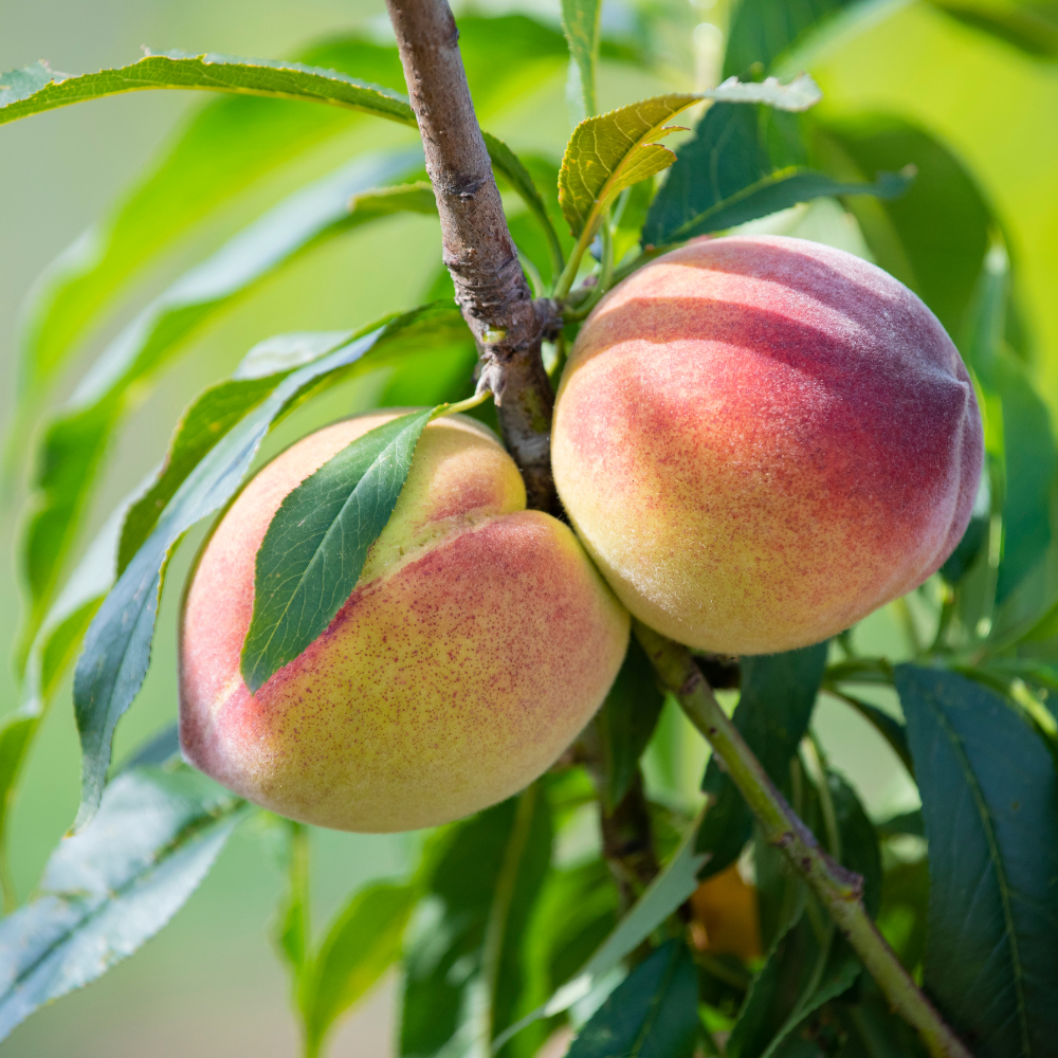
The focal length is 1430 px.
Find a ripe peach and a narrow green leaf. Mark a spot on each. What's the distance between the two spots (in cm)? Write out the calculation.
Ripe peach: pixel (405, 648), depth ≈ 21.0 cm
Narrow green leaf: pixel (180, 513), depth ≈ 22.6 cm
Gap in the image plane ≈ 4.2 cm
Depth gap = 22.6 − 21.0 = 1.6 cm
Distance = √(gap in the image plane² + depth gap²) = √(4.2² + 1.6²) = 4.5 cm
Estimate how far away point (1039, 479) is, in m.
0.307
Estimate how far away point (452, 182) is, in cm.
21.1
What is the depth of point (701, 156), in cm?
25.5
